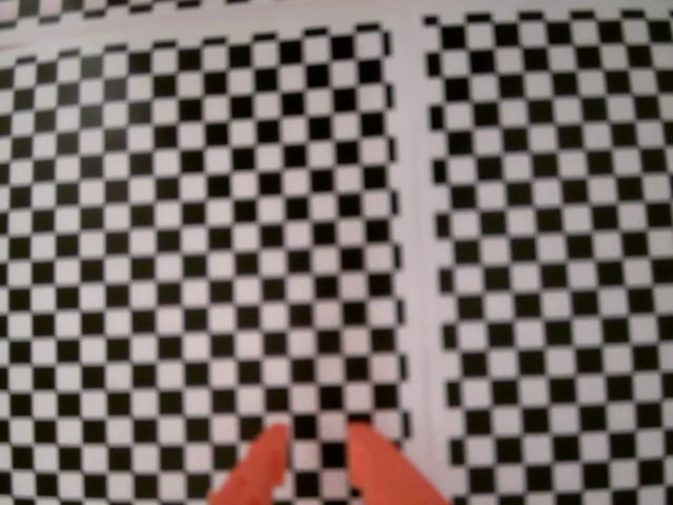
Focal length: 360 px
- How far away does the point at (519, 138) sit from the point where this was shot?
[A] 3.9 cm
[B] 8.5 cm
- B
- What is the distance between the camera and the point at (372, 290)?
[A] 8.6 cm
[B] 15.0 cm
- A
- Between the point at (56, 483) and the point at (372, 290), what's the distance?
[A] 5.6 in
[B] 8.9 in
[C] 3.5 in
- C
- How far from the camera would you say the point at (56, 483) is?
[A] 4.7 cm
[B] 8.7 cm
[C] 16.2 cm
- B
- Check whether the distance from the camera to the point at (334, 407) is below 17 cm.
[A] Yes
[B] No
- A
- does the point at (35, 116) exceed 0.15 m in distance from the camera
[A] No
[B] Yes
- A
